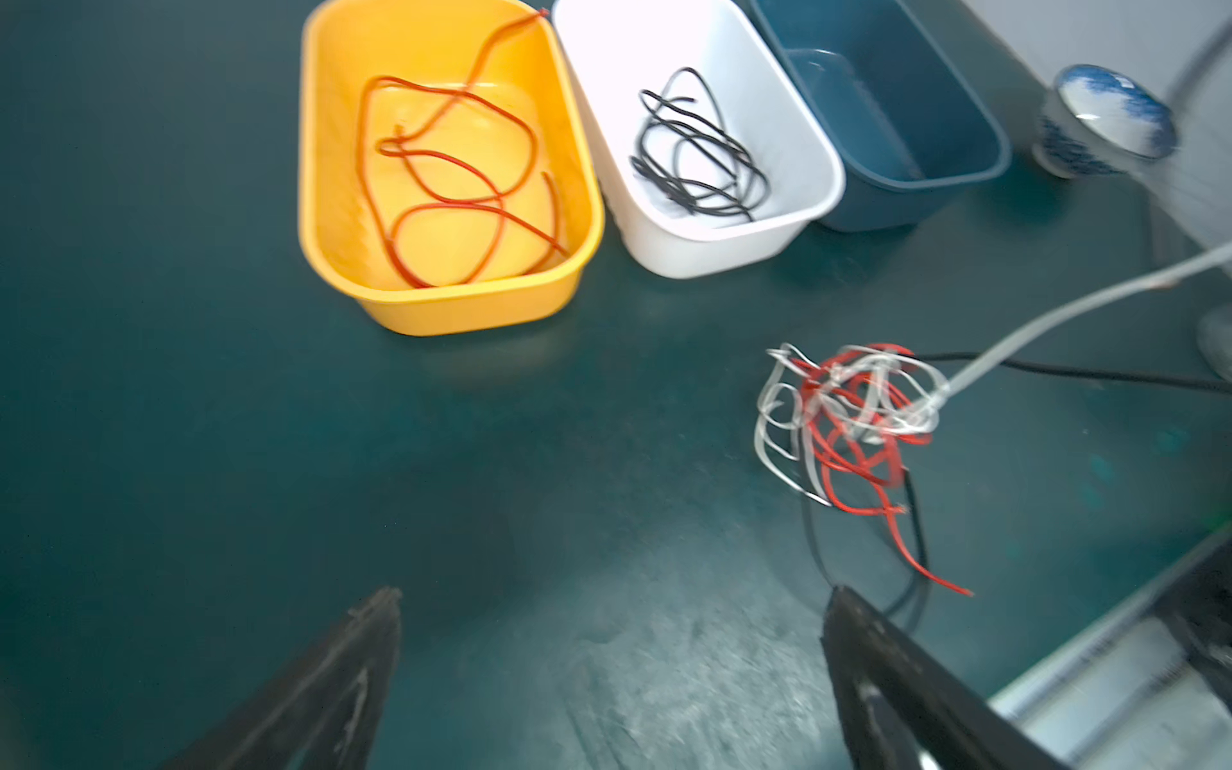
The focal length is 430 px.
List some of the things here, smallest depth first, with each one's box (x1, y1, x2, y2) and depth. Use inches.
1. black wire: [798, 451, 931, 635], 10.6 in
2. red wire: [792, 344, 972, 596], 11.6 in
3. white wire: [754, 242, 1232, 505], 12.0 in
4. yellow plastic bin: [299, 0, 604, 336], 12.1 in
5. black wire: [629, 67, 770, 221], 14.6 in
6. white plastic bin: [551, 0, 844, 278], 15.3 in
7. dark blue plastic bin: [739, 0, 1010, 232], 16.2 in
8. blue and white cup: [1032, 65, 1177, 179], 17.5 in

